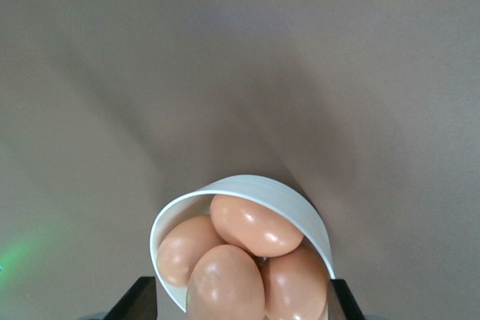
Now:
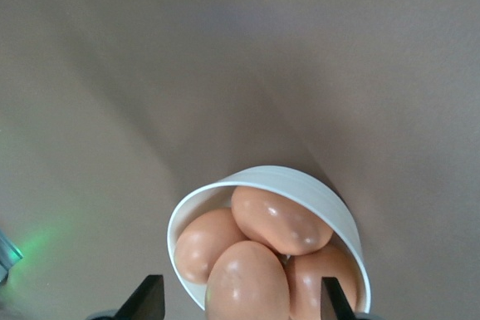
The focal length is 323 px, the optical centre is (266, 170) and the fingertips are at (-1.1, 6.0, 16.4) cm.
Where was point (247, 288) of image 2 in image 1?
[225, 289]
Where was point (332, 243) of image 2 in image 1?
[303, 245]
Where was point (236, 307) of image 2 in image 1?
[215, 307]
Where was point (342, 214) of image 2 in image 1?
[312, 219]
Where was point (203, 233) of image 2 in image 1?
[183, 238]
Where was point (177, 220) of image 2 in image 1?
[159, 227]
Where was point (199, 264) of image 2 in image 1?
[180, 268]
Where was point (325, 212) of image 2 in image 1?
[297, 218]
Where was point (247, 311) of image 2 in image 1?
[225, 309]
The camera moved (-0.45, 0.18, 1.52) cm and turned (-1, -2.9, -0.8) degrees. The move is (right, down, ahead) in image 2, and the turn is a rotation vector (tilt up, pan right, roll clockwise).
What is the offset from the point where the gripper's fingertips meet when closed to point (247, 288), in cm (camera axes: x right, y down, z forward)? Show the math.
Same point in image 1: (225, 289)
Lens distortion: small
Without the rotation = (225, 289) rotated by (1, 2.9, 0.8) degrees = (240, 282)
Parallax in x = 240 − 247 = -7 px, too small to triangulate
Estimated depth ≈ 15.4 cm
Right of the camera = (x − centre x) × depth / focal length = (247 − 266) × 15.4 / 323 = -0.9 cm
Down from the camera = (y − centre y) × depth / focal length = (288 − 170) × 15.4 / 323 = 5.6 cm
Offset = (right, down, depth) − fingertips = (-0.9, 5.6, 15.4) − (-1.1, 6.0, 16.4) = (0.2, -0.4, -1.0) cm
Between the fingers? yes
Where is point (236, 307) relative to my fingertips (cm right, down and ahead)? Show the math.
Same point in image 1: (215, 307)
Lens distortion: small
Without the rotation = (215, 307) rotated by (1, 2.9, 0.8) degrees = (230, 299)
Parallax in y = 299 − 307 = -8 px, too small to triangulate
Estimated depth ≈ 15.1 cm
Right of the camera = (x − centre x) × depth / focal length = (236 − 266) × 15.1 / 323 = -1.4 cm
Down from the camera = (y − centre y) × depth / focal length = (307 − 170) × 15.1 / 323 = 6.4 cm
Offset = (right, down, depth) − fingertips = (-1.4, 6.4, 15.1) − (-1.1, 6.0, 16.4) = (-0.3, 0.4, -1.3) cm
Between the fingers? yes
